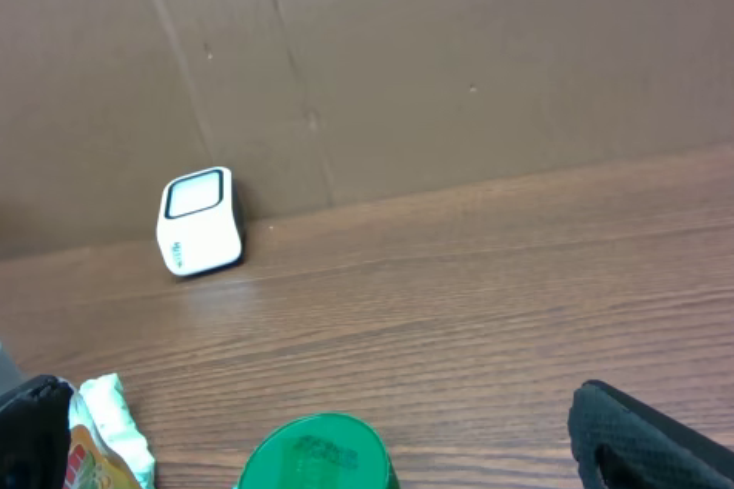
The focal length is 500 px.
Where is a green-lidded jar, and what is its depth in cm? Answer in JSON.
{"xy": [321, 460], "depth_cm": 20.9}
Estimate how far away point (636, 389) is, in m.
0.29
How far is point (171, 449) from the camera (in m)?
0.35
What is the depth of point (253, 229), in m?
0.67
